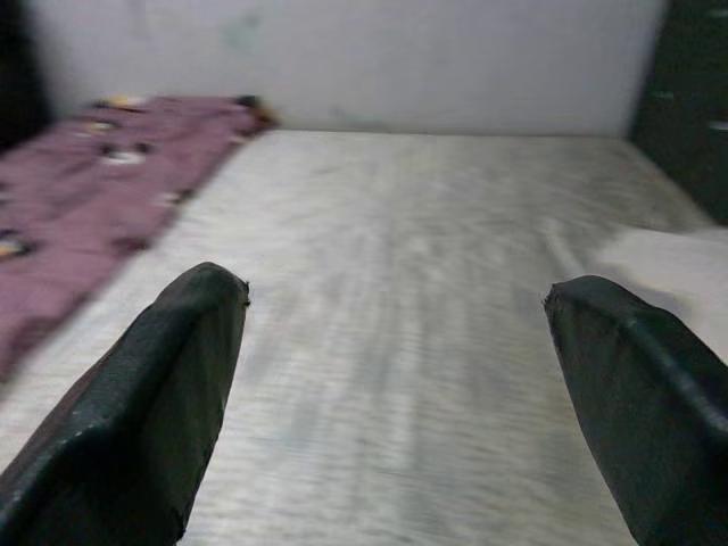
The point at (373, 267) sits 30.9 inches from the camera.
The point at (319, 420) and the point at (172, 515) are 19.1 inches apart.
Of the point at (470, 355) and the point at (172, 515), the one nearer the lens is the point at (172, 515).
